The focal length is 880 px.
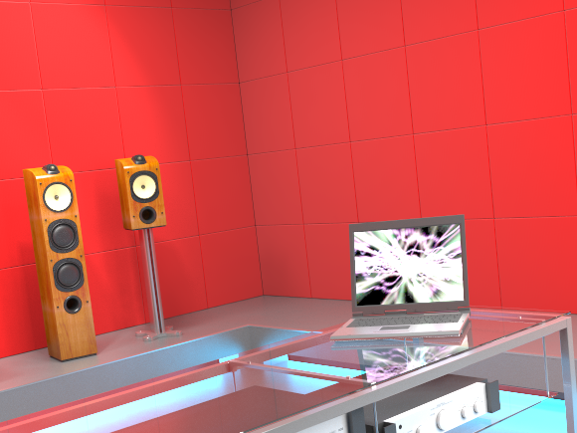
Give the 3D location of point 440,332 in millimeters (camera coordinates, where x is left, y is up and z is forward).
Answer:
(-385, -296, 2231)

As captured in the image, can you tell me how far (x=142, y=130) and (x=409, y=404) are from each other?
3.88m

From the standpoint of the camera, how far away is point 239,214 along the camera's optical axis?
615 centimetres

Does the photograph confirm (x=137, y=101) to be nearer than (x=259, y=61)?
Yes

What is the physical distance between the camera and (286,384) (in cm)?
194

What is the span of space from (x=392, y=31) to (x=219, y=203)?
1707 millimetres

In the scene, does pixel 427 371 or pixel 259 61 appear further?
pixel 259 61

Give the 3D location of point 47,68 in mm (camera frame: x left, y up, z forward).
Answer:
(1417, 869, 5210)

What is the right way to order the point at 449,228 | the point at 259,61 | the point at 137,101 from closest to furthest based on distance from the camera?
the point at 449,228
the point at 137,101
the point at 259,61

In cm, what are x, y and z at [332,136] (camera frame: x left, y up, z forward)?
(-28, 50, 558)

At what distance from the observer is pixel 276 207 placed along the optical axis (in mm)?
6061

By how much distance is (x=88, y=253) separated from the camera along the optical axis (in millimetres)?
5350

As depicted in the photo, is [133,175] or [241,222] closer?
[133,175]

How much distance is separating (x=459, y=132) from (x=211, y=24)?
205 cm

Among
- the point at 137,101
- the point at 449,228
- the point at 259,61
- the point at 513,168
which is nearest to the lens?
the point at 449,228

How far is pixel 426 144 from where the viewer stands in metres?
5.04

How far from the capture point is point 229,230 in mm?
6090

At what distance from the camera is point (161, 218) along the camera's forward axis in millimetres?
5030

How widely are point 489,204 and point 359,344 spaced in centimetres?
269

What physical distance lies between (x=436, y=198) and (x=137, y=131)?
194 centimetres

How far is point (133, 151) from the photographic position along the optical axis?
559 cm

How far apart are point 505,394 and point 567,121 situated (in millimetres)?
2324

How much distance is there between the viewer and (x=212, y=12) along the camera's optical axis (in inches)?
238
